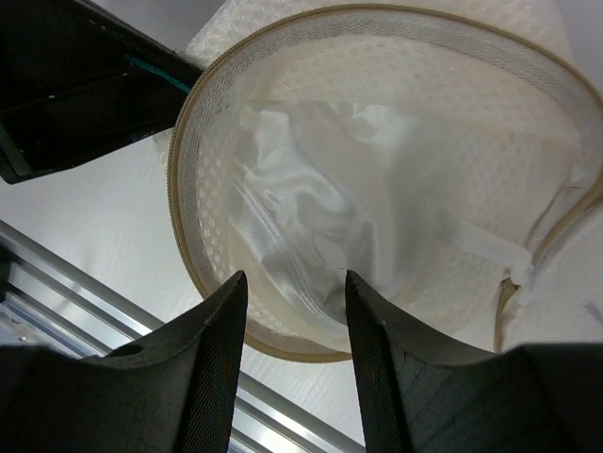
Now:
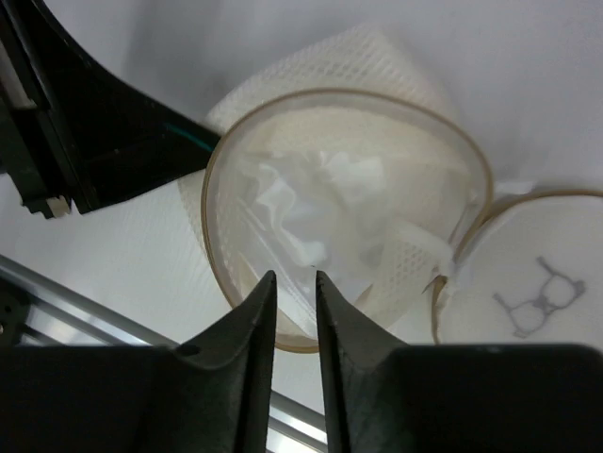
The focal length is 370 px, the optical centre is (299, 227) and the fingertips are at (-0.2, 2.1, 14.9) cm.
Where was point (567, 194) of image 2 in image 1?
out of view
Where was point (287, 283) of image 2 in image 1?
[297, 277]
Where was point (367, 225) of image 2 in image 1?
[411, 211]
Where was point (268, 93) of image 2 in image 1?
[275, 12]
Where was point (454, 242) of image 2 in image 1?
[536, 236]
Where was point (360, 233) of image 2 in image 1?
[399, 221]
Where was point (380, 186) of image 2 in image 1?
[435, 159]
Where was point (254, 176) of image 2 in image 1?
[252, 134]
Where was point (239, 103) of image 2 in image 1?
[233, 26]
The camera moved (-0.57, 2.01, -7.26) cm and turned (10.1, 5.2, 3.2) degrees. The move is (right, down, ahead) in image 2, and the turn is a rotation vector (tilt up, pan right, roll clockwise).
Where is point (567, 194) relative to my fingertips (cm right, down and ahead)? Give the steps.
Same point in image 1: out of view, so can't triangulate
Depth ≈ 24.6 cm
Right of the camera ≈ 18.1 cm
Down from the camera ≈ -2.2 cm
From the fingertips = (right, down, depth) - fingertips = (18.1, -2.2, 24.6) - (-0.2, 2.1, 14.9) = (18.3, -4.3, 9.7) cm
Is that point where the fingertips would close? no
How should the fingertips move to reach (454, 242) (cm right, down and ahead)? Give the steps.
Same point in image 1: (536, 236)
Lens distortion: small
Corrected for the turn = (536, 236) rotated by (-10.1, -5.2, -3.2) degrees = (496, 288)
Parallax in y = 288 - 242 = 46 px
Pixels from centre = 288 - 227 = 61 px
Depth = (focal length · move down - pixels from centre · move ahead) / parallax = (370 · 2.01 - 61 · (-7.26)) / 46 = (743.7 - (-442.86)) / 46 = 1186.56 / 46 = 25.8 cm
Right of the camera = (x - centre x) · depth / focal length = (454 - 299) · 25.8 / 370 = 10.8 cm
Down from the camera = (y - centre y) · depth / focal length = (242 - 227) · 25.8 / 370 = 1.0 cm
From the fingertips = (right, down, depth) - fingertips = (10.8, 1.0, 25.8) - (-0.2, 2.1, 14.9) = (11.0, -1.1, 10.9) cm
Is that point where the fingertips would close? no
